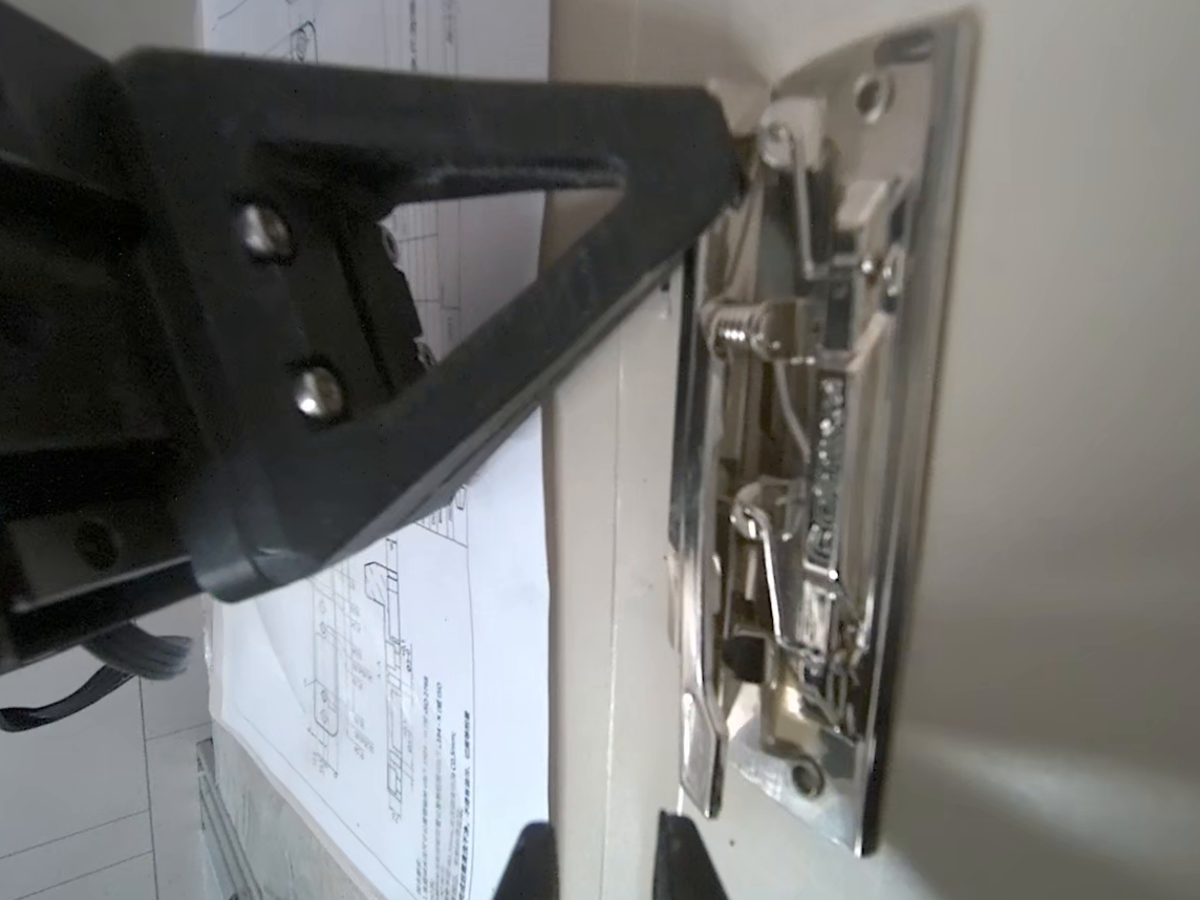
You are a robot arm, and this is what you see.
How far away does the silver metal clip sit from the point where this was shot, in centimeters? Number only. 9.5
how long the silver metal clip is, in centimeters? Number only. 10.1
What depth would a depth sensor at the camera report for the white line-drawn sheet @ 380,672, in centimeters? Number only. 23.1
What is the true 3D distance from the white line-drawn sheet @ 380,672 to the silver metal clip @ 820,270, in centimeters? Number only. 19.3
